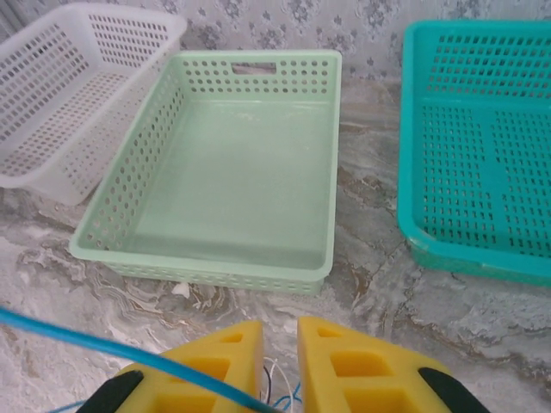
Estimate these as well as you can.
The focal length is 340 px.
Tell me: the teal basket at (475, 176) or the white basket at (79, 69), which is nearer the camera?
Answer: teal basket
Ignore everything else; how wide is the light green basket at (215, 195), in cm? Leave out the unit.
Answer: 25.1
what depth is the light green basket at (215, 195) at
Give it in cm. Leave out the unit.
Answer: 44.3
